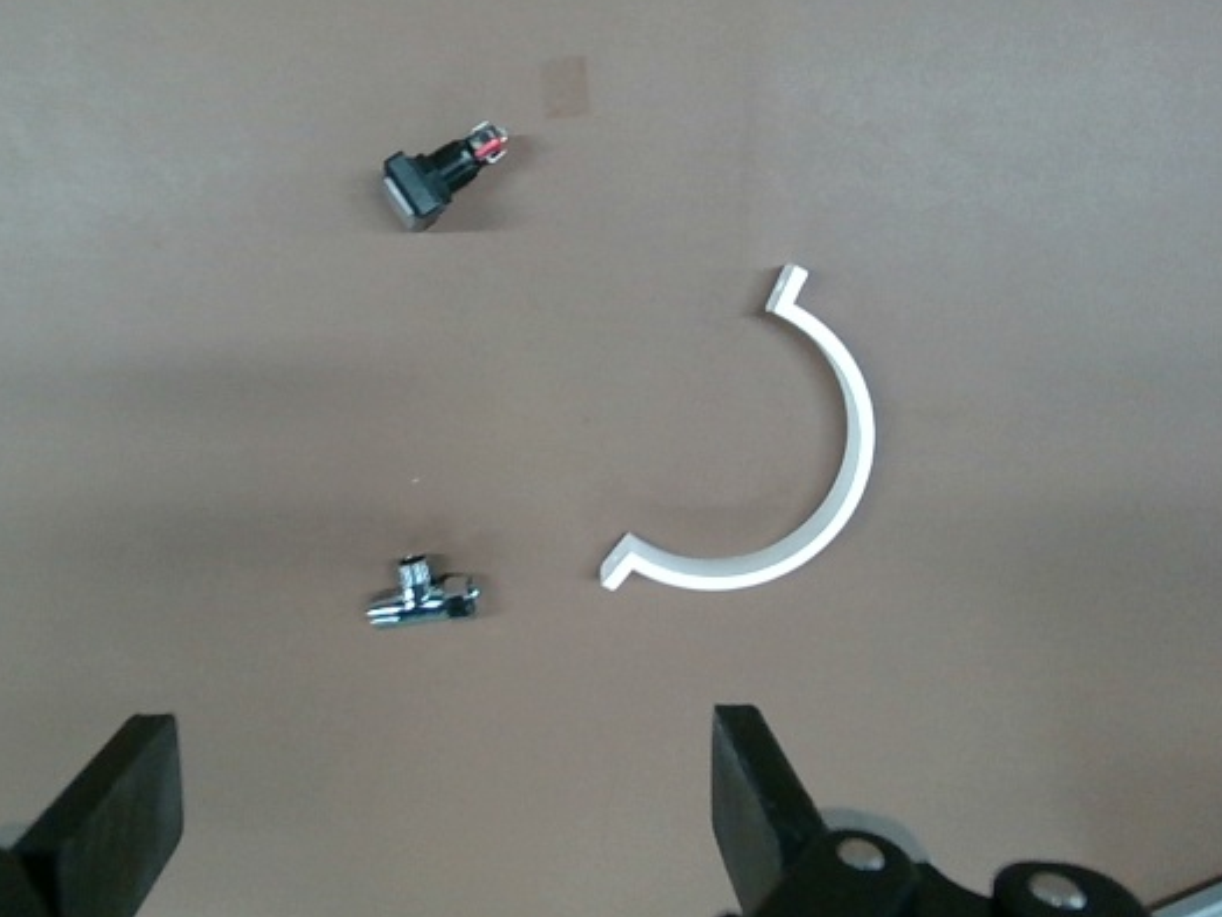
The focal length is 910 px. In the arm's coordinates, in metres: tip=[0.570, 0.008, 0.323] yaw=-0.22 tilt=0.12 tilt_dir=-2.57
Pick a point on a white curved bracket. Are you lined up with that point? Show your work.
White curved bracket: at (711, 576)
Going straight down, the gripper lands at: (538, 400)
Gap right in the picture ≈ 0.092 m
Gap up in the picture ≈ -0.093 m
Picture right, in the arm's axes = (cos(yaw), sin(yaw)) = (cos(-0.22), sin(-0.22)) = (0.976, -0.218)
Picture up, in the arm's axes = (-sin(yaw), cos(yaw)) = (0.218, 0.976)
Move = gap right · picture right + gap up · picture up = 0.092 · (0.976, -0.218) + (-0.093) · (0.218, 0.976) = (0.070, -0.111) m
Goal = tip + move = (0.570, 0.008) + (0.070, -0.111) = (0.640, -0.103) m
Distance to move = √(0.070² + (-0.111)²) = 0.131 m
Lined up (within 0.02 m)? 0.131 ≥ 0.02, so no
